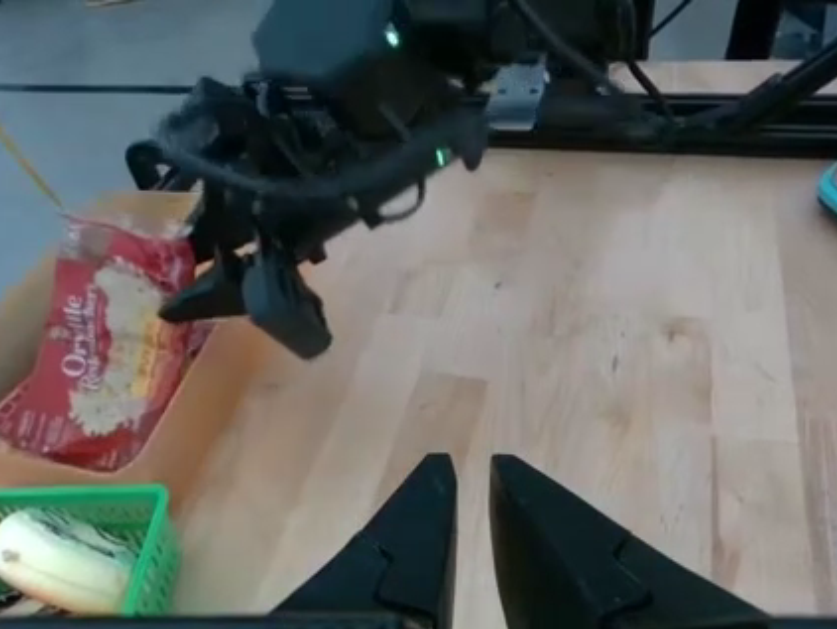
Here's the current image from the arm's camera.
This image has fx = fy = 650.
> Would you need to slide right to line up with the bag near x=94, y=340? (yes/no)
No
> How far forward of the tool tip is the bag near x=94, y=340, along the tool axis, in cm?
29.0 cm
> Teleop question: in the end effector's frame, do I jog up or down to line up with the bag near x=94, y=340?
Down
